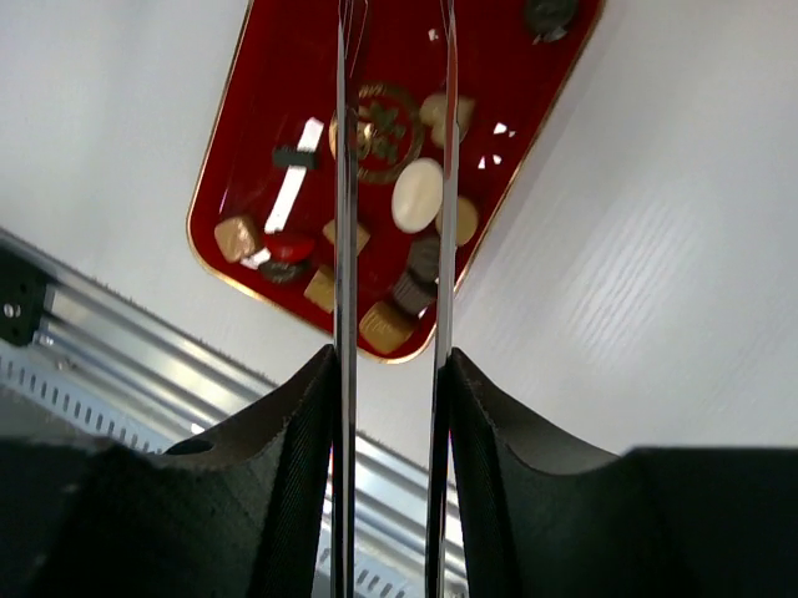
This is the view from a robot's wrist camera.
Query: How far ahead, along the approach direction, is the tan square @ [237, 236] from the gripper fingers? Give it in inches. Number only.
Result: 5.6
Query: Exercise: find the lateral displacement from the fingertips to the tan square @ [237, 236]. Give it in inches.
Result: 3.9 to the left
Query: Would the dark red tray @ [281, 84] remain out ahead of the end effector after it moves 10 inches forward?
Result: No
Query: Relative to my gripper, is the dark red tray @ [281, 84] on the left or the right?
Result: left
